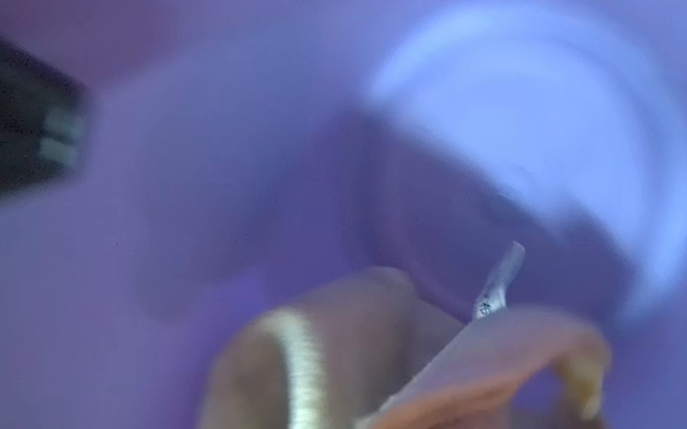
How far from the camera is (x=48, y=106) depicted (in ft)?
0.265

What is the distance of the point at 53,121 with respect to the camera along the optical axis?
82mm

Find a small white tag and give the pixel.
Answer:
(501, 280)

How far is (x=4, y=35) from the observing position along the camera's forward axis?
0.088 m

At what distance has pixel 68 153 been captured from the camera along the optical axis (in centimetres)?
8.4
